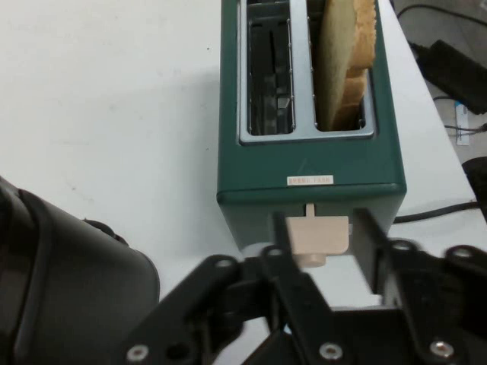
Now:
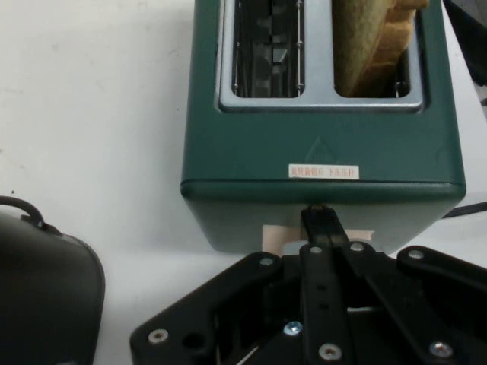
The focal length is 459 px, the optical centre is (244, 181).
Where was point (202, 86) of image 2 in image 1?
[227, 129]
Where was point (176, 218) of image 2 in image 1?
[210, 232]
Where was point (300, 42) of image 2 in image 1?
[292, 96]
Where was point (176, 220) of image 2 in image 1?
[210, 233]
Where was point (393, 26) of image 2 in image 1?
[352, 80]
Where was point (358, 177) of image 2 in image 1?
[332, 182]
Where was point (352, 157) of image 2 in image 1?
[329, 170]
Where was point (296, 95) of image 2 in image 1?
[291, 131]
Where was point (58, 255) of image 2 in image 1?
[128, 257]
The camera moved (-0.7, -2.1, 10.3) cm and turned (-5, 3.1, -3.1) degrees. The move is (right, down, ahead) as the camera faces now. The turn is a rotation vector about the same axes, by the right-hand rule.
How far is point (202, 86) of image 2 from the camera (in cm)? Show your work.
In image 1: (227, 129)
Lens distortion: small
With the camera's turn undone = (227, 129) rotated by (5, -3.1, 3.1) degrees = (206, 86)
Disparity in x = 206 - 202 = 4 px, too small to triangulate
Estimated depth ~ 21.9 cm
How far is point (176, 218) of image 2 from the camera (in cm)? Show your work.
In image 1: (210, 232)
Lens distortion: small
With the camera's turn undone = (210, 232) rotated by (5, -3.1, 3.1) degrees = (184, 189)
Disparity in y = 189 - 218 = -29 px
Pixels from centre = 189 - 181 = 8 px
Depth = (focal length * move down - pixels from centre * move ahead) / disparity = (459 * (-2.1) - 8 * 10.3) / (-29) = (-963.9 - 82.4) / (-29) = -1046.3 / (-29) = 36.1 cm
